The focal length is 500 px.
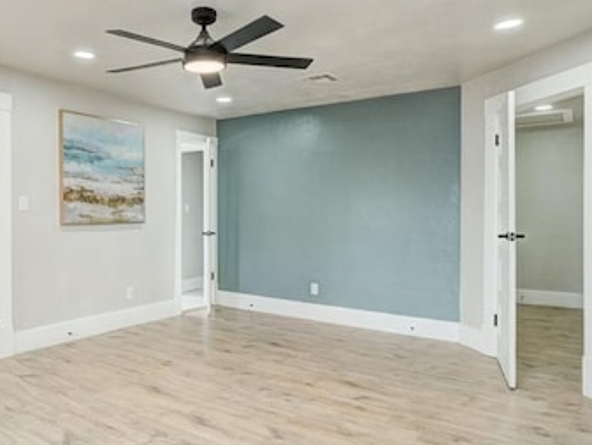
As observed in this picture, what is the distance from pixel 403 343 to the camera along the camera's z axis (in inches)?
204

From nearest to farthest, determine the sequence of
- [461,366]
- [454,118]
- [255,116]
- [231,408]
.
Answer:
[231,408] → [461,366] → [454,118] → [255,116]

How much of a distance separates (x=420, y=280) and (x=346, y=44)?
8.85ft

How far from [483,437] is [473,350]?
2.02 metres

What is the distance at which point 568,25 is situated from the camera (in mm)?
3734

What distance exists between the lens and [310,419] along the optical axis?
10.4 ft

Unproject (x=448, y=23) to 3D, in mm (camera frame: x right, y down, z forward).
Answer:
(966, -1313, 3555)

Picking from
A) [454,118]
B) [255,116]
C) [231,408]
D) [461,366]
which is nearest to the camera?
[231,408]

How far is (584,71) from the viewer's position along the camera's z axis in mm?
3879

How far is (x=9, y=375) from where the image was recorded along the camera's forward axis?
3.60 m

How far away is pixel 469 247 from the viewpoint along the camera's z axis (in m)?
5.26

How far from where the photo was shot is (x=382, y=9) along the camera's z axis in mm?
3243

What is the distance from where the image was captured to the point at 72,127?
465cm

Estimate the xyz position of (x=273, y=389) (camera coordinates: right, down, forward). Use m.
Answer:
(-0.19, 1.20, 3.66)

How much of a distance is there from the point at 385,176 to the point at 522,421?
2892 millimetres

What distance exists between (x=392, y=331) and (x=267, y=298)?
5.25ft

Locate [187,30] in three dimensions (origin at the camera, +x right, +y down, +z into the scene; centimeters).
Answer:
(-75, -130, 331)

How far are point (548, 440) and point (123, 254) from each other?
403 cm

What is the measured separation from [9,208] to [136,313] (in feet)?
6.39

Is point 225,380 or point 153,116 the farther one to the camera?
point 153,116

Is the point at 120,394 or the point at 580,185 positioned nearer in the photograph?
the point at 120,394

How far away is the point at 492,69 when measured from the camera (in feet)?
15.7

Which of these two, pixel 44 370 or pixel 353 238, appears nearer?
pixel 44 370
